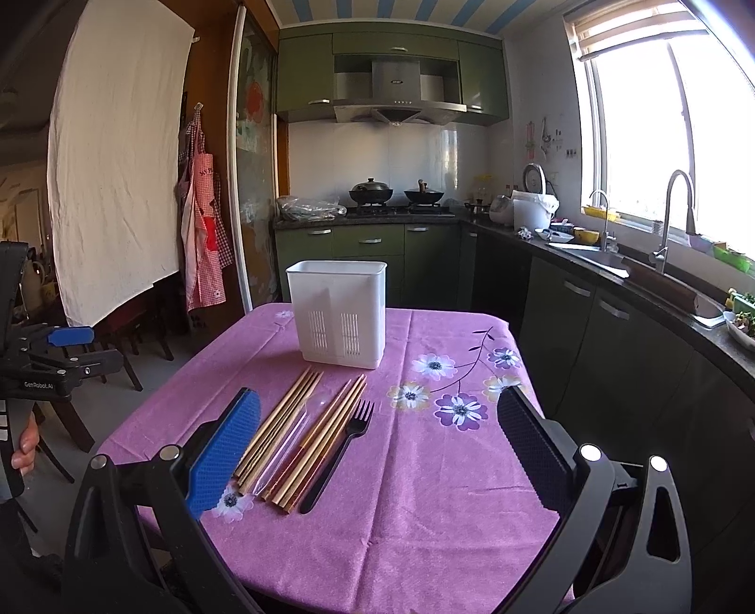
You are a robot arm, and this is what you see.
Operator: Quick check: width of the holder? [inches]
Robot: 5.6 in
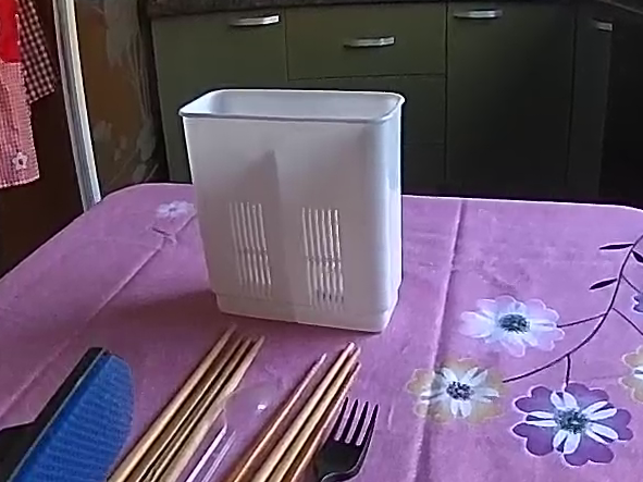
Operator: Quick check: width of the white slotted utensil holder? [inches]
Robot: 5.6 in
